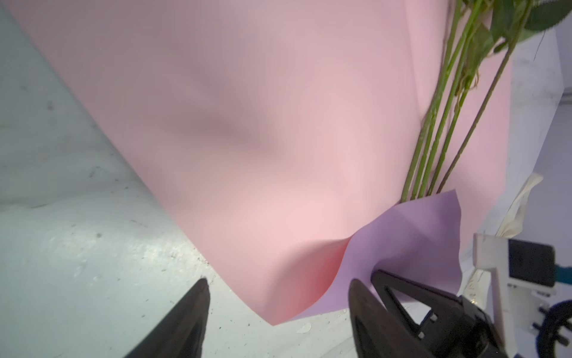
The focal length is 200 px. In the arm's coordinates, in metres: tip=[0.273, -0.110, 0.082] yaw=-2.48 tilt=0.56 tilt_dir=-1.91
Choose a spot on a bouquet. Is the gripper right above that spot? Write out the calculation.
Bouquet: at (438, 135)
Going straight down, the gripper lands at: (236, 233)
Error right in the image ≈ 0.263 m
Error up in the image ≈ 0.069 m
Image right, in the arm's axes = (cos(yaw), sin(yaw)) = (cos(-2.48), sin(-2.48)) = (-0.789, -0.614)
Image up, in the arm's axes = (-sin(yaw), cos(yaw)) = (0.614, -0.789)
Move = error right × image right + error up × image up = 0.263 × (-0.789, -0.614) + 0.069 × (0.614, -0.789) = (-0.165, -0.216) m
Target = tip + move = (0.273, -0.110) + (-0.165, -0.216) = (0.108, -0.326) m
Distance to move = √((-0.165)² + (-0.216)²) = 0.272 m
Lined up (within 0.02 m)? 0.272 ≥ 0.02, so no
